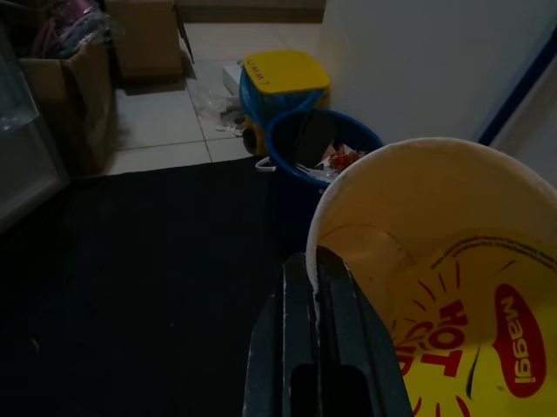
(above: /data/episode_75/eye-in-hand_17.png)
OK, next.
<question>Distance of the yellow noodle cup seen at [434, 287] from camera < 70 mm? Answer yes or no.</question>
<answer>No.</answer>
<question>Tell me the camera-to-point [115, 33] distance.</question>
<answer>Roughly 923 mm.</answer>
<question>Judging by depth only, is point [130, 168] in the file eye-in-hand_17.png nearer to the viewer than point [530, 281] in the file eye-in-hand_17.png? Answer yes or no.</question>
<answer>No.</answer>
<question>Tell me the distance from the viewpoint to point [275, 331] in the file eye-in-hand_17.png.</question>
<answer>Roughly 73 mm.</answer>
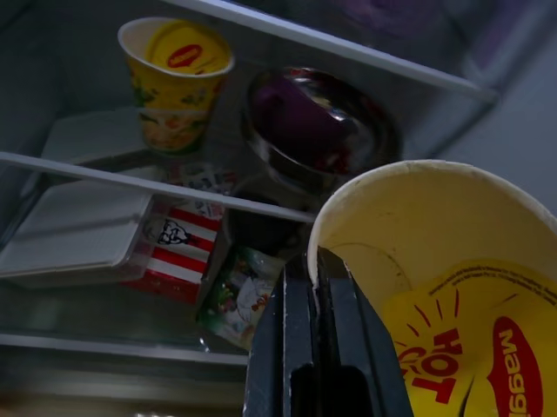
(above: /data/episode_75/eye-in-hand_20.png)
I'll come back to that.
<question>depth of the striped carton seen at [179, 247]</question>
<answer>Roughly 508 mm.</answer>
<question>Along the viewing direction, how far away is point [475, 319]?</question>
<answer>Roughly 130 mm.</answer>
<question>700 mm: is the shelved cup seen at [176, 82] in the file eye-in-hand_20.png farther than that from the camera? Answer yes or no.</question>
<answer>No.</answer>
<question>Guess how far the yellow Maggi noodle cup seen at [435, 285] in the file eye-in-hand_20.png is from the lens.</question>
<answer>Roughly 144 mm.</answer>
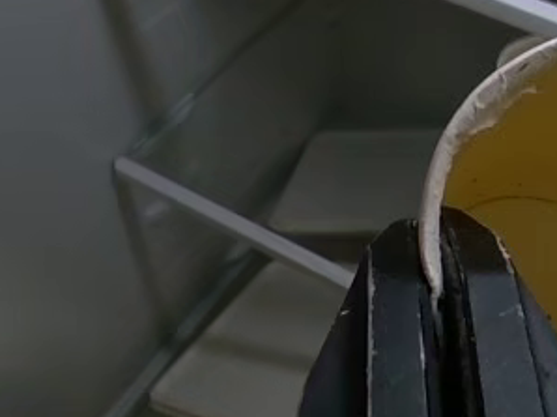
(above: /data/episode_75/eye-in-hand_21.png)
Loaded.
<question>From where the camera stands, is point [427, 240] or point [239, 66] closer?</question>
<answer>Point [427, 240].</answer>
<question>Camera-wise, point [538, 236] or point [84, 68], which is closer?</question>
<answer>Point [538, 236].</answer>
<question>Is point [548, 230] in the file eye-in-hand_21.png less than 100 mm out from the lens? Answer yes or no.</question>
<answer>No.</answer>
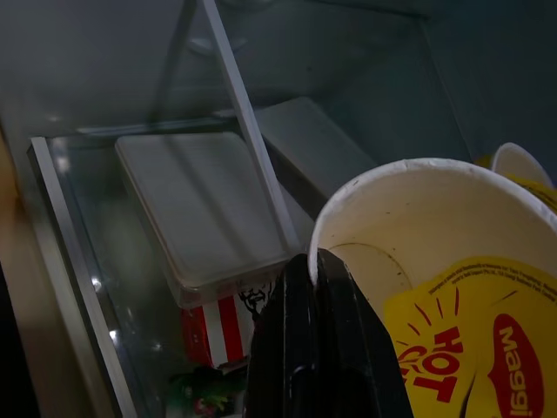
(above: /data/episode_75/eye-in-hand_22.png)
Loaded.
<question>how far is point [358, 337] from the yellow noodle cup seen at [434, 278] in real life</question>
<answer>Roughly 81 mm.</answer>
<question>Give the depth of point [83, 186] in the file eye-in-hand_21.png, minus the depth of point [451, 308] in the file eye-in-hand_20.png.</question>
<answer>272 mm.</answer>
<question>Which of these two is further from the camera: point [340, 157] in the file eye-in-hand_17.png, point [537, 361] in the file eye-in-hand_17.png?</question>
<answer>Point [340, 157] in the file eye-in-hand_17.png.</answer>
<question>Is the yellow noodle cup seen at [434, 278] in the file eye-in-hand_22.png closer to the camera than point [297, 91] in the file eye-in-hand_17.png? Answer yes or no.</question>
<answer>Yes.</answer>
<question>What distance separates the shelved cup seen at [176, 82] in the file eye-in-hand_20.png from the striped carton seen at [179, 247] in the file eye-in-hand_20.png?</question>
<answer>Roughly 264 mm.</answer>
